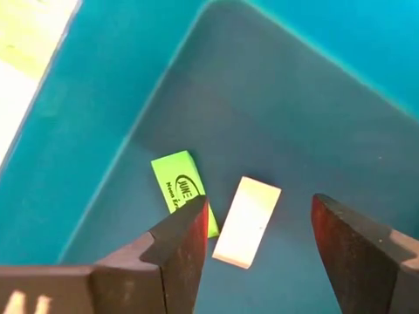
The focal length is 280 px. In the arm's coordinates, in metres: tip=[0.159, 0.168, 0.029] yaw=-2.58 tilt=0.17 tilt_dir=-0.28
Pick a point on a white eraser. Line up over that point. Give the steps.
White eraser: pixel (245, 221)
Going straight down, the gripper lands at: (265, 175)
Offset right in the image ≈ -0.011 m
Offset up in the image ≈ -0.023 m
Image right, in the arm's axes = (cos(yaw), sin(yaw)) = (cos(-2.58), sin(-2.58)) = (-0.846, -0.533)
Image up, in the arm's axes = (-sin(yaw), cos(yaw)) = (0.533, -0.846)
Move = offset right × image right + offset up × image up = -0.011 × (-0.846, -0.533) + (-0.023) × (0.533, -0.846) = (-0.003, 0.025) m
Goal = tip + move = (0.159, 0.168) + (-0.003, 0.025) = (0.156, 0.193) m
Length of the move = √((-0.003)² + 0.025²) = 0.025 m
Lined up before the move (within 0.02 m)? 0.025 ≥ 0.02, so no
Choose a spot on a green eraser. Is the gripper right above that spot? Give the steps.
Green eraser: pixel (181, 190)
Going straight down, the gripper lands at: (265, 175)
Offset right in the image ≈ -0.043 m
Offset up in the image ≈ -0.006 m
Image right, in the arm's axes = (cos(yaw), sin(yaw)) = (cos(-2.58), sin(-2.58)) = (-0.846, -0.533)
Image up, in the arm's axes = (-sin(yaw), cos(yaw)) = (0.533, -0.846)
Move = offset right × image right + offset up × image up = -0.043 × (-0.846, -0.533) + (-0.006) × (0.533, -0.846) = (0.033, 0.028) m
Goal = tip + move = (0.159, 0.168) + (0.033, 0.028) = (0.192, 0.196) m
Length of the move = √(0.033² + 0.028²) = 0.043 m
Lined up (within 0.02 m)? 0.043 ≥ 0.02, so no
